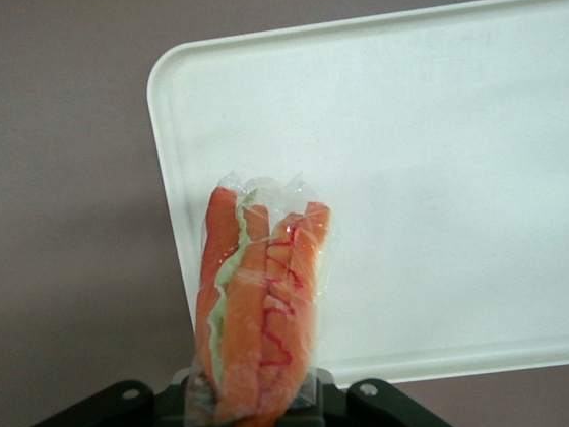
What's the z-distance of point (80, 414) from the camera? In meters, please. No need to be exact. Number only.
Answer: 0.10
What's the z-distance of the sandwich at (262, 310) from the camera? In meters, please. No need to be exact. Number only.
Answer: 0.12
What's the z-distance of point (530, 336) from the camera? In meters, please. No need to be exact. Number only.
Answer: 0.31
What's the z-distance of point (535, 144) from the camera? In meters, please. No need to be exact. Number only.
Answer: 0.28
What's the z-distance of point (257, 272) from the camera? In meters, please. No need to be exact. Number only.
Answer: 0.13
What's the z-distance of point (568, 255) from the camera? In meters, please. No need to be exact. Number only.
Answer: 0.29
